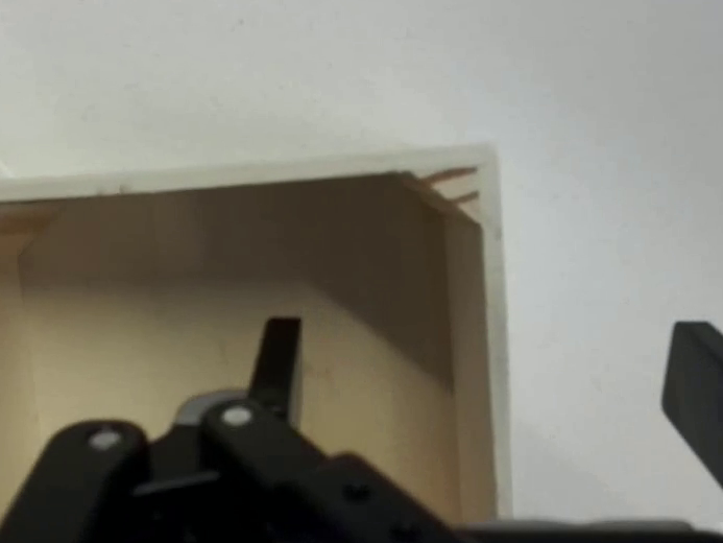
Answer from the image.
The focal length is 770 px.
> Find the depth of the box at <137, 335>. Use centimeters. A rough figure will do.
around 22 centimeters
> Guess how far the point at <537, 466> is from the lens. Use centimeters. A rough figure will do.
around 23 centimeters
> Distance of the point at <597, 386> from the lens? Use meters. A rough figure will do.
around 0.23 meters
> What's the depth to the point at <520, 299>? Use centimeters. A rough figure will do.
around 23 centimeters
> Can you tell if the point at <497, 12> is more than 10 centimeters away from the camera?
yes
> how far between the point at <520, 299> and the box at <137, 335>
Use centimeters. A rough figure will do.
around 11 centimeters
